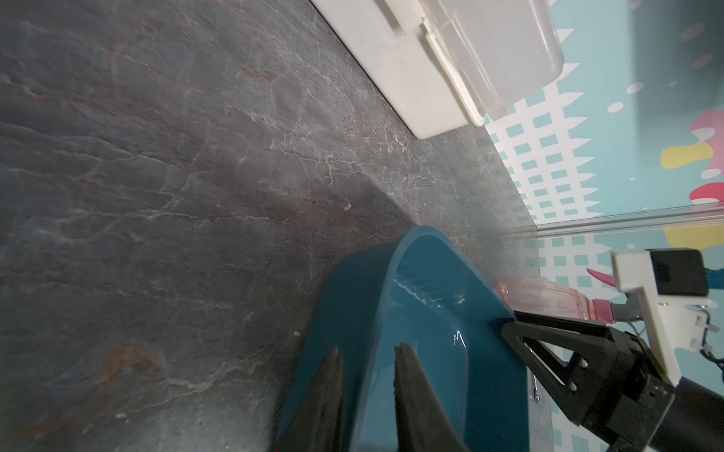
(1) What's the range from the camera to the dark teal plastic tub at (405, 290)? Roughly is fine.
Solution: 222 mm.
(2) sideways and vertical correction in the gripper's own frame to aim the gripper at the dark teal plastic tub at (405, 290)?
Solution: Right by 36 mm, down by 65 mm.
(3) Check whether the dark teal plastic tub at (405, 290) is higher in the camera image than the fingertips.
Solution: Yes.
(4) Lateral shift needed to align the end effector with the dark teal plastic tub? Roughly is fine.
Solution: Right by 36 mm.
